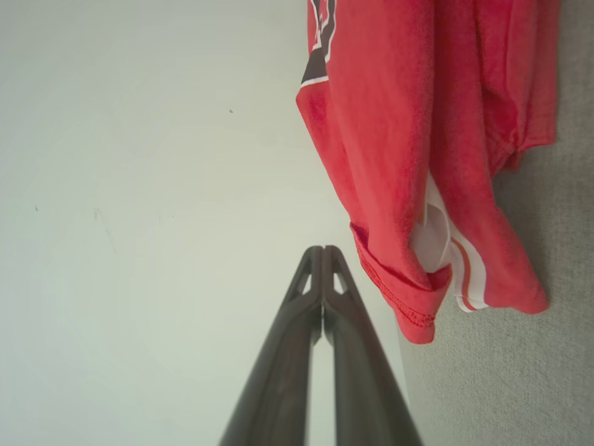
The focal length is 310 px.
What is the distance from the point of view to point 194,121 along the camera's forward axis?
0.571 metres

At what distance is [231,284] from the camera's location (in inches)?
25.83

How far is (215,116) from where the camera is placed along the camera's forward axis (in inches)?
22.30

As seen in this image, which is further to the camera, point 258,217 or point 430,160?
point 258,217

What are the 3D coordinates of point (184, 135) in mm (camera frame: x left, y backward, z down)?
(203, -578, -160)

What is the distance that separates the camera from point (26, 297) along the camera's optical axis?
69.2 cm

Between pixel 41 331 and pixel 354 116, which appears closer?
pixel 354 116

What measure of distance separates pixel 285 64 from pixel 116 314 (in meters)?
0.619

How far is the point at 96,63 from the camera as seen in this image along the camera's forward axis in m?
0.561

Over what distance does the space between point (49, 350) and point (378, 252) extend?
86.7cm

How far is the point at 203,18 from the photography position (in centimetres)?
52.6

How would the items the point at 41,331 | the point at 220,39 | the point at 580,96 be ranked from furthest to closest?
1. the point at 41,331
2. the point at 220,39
3. the point at 580,96

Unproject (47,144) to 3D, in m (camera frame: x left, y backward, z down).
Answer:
(0.461, -0.603, -0.147)

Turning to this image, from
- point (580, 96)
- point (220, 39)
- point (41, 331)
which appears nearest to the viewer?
point (580, 96)

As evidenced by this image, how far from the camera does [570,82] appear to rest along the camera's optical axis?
111 millimetres

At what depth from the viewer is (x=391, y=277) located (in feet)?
0.495

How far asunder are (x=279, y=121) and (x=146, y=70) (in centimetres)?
24.6

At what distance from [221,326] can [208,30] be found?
22.66 inches

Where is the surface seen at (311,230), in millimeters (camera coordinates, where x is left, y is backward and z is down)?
(-30, -619, 15)

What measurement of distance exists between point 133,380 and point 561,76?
0.896 m

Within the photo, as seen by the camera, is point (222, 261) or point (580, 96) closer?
point (580, 96)

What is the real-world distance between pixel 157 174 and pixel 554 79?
610mm

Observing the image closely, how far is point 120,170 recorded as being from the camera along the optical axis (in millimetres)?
606
